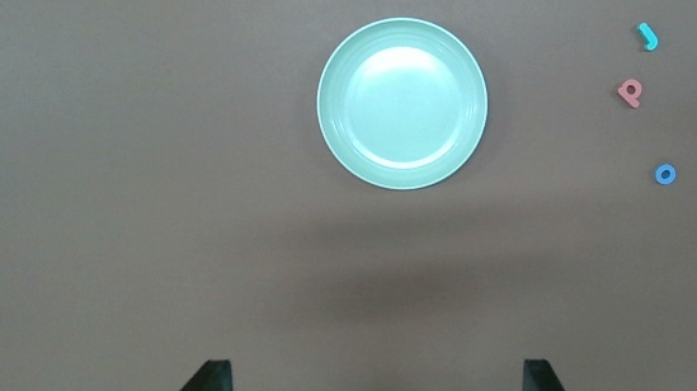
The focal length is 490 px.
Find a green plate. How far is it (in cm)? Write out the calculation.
Position in the image: (401, 102)
Edge pixels: (402, 18), (402, 188)
Size in the image = 188 - 18 = 170 px
Physical size ≈ 19.6 cm
Depth = focal length * physical size / size in the image = 490 * 19.6 / 170 = 56.5 cm
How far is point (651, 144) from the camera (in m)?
0.601
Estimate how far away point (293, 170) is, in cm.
61.1
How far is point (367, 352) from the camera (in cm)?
65.5
